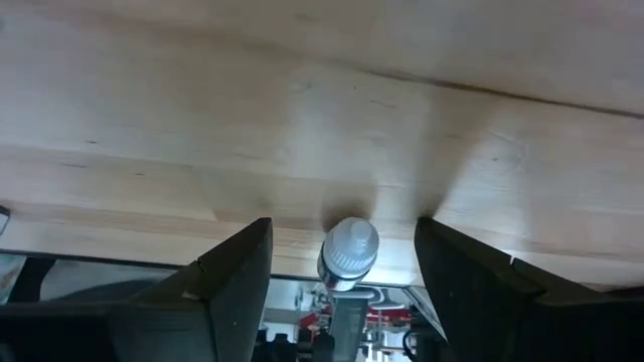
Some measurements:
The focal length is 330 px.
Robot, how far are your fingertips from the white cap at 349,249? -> 1 cm
